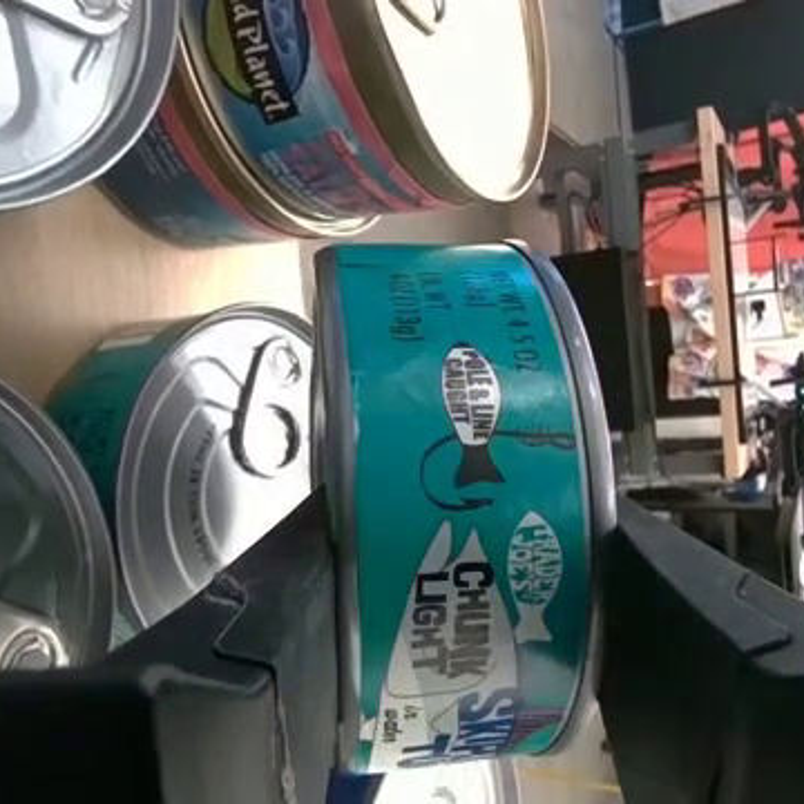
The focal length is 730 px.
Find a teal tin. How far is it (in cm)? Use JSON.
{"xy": [463, 450], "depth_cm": 8.7}
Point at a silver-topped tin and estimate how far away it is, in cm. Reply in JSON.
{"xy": [179, 409], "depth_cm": 14.3}
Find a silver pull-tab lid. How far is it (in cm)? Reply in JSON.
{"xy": [16, 644], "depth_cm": 11.1}
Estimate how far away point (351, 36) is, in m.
0.12
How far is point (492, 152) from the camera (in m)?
0.15
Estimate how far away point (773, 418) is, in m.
2.80
